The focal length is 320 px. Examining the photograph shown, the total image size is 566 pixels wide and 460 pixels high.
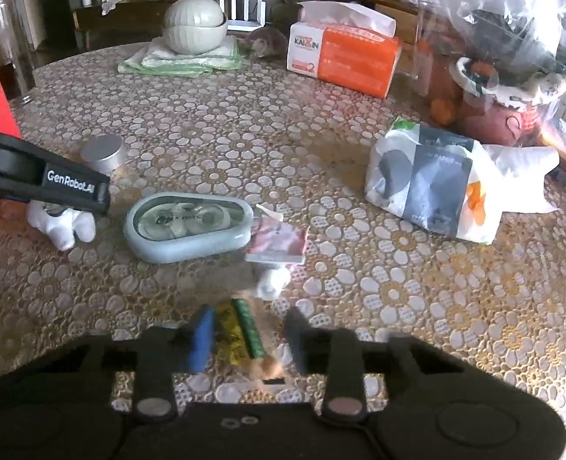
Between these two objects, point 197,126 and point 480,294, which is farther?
point 197,126

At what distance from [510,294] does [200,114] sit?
32.0 cm

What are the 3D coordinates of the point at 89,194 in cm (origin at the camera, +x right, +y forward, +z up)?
(-8.9, 13.1, 1.7)

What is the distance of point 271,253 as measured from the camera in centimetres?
17.0

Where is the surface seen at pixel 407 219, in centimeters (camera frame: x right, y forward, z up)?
(9.2, 22.8, 0.8)

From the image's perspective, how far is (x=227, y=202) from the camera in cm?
20.4

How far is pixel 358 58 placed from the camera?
1.097 ft

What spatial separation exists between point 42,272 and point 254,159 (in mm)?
184

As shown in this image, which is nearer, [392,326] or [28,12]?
[392,326]

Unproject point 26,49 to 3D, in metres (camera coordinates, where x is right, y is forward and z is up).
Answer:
(-0.336, 0.282, 0.250)

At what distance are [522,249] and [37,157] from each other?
1.104 feet

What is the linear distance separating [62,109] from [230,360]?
13.96 inches

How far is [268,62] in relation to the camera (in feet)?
1.336

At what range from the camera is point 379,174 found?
22.8 cm

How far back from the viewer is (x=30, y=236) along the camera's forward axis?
18.7 centimetres

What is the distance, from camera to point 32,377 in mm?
51

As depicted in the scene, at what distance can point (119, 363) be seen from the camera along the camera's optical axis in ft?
0.244

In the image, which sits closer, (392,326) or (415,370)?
(415,370)

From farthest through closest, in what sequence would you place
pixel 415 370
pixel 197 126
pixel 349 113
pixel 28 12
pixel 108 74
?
pixel 28 12 > pixel 108 74 > pixel 349 113 > pixel 197 126 > pixel 415 370

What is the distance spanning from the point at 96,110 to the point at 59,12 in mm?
2491

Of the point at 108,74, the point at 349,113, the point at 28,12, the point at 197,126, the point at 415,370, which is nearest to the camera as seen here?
the point at 415,370

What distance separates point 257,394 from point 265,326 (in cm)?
3.7

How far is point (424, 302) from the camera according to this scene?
0.620 ft
